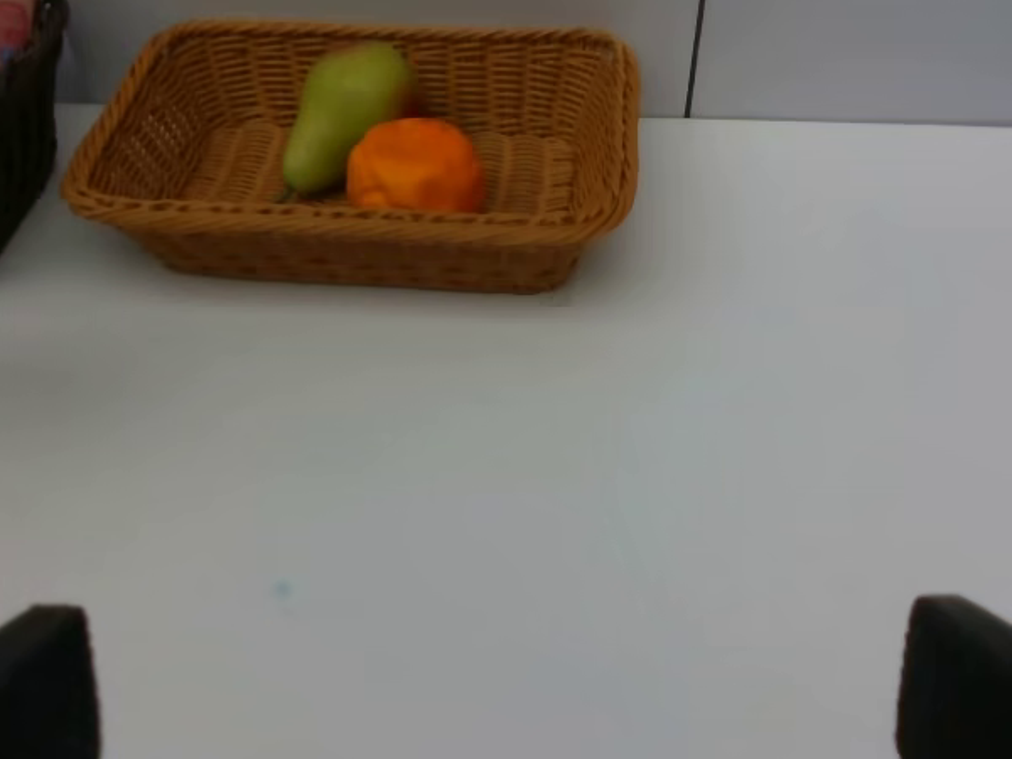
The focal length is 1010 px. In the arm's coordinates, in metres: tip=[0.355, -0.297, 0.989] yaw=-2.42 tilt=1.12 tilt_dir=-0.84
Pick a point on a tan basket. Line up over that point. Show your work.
Tan basket: at (581, 236)
Where the gripper would land: below the picture
Gap right in the picture ≈ 0.048 m
Gap up in the picture ≈ 0.330 m
Picture right, in the arm's axes = (cos(yaw), sin(yaw)) = (cos(-2.42), sin(-2.42)) = (-0.751, -0.661)
Picture up, in the arm's axes = (-sin(yaw), cos(yaw)) = (0.661, -0.751)
Move = gap right × picture right + gap up × picture up = 0.048 × (-0.751, -0.661) + 0.330 × (0.661, -0.751) = (0.182, -0.280) m
Target = tip + move = (0.355, -0.297) + (0.182, -0.280) = (0.537, -0.577) m
Length of the move = √(0.182² + (-0.280)²) = 0.334 m
Lined up to begin with (within 0.02 m)? 0.334 ≥ 0.02, so no
